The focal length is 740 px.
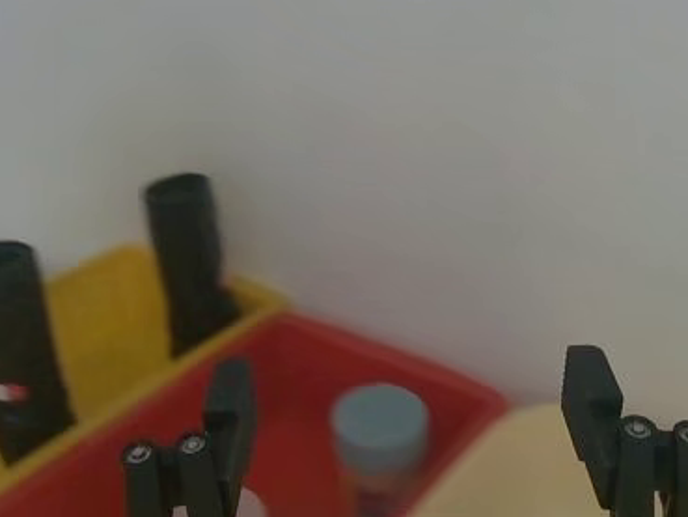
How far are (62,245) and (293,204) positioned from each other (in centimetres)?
32.0

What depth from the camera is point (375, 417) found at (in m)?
0.38

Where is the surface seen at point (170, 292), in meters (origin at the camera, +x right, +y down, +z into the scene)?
(-0.113, 0.022, 0.486)

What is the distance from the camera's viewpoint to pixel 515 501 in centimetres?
40.6

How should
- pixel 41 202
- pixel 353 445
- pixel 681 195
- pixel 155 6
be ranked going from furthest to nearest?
pixel 41 202 → pixel 155 6 → pixel 353 445 → pixel 681 195

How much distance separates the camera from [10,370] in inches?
15.79

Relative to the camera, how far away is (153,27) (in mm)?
517

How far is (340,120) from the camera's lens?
444 mm

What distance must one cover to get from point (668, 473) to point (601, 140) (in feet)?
0.74

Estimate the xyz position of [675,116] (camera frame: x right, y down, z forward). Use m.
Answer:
(0.145, -0.062, 0.310)

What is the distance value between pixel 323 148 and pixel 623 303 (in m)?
0.20

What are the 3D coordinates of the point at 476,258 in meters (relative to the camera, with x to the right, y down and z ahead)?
(0.076, 0.000, 0.418)

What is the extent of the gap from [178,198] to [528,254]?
0.22 m

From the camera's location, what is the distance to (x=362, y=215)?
46.4 centimetres

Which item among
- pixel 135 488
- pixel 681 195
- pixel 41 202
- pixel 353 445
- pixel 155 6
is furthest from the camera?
pixel 41 202

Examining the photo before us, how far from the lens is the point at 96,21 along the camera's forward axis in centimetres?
55.4

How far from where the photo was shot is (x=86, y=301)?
0.60m

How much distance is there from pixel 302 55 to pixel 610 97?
0.19m

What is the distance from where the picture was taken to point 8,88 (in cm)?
66.7

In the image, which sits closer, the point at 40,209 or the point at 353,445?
the point at 353,445

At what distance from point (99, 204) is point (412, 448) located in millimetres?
397

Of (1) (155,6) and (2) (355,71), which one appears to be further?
(1) (155,6)

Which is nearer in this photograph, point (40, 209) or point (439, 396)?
point (439, 396)
